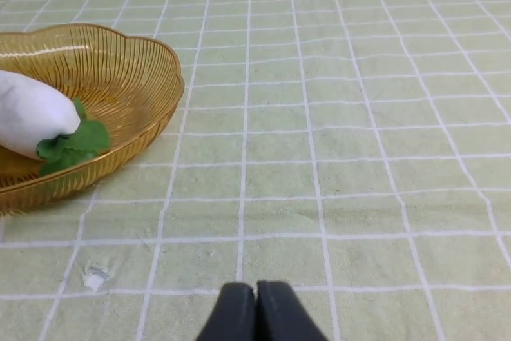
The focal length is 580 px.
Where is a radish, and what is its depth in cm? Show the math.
Location: (8, 106)
Edge pixels: (8, 148), (49, 85)
Span in the image = sqrt((49 - 8)^2 + (148 - 85)^2) = 75 px
True span ≈ 5.1 cm
Distance = focal length * true span / span in the image = 580 * 5.1 / 75 = 39.4 cm
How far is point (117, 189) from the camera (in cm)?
38.5
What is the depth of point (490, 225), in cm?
33.5
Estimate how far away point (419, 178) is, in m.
0.375
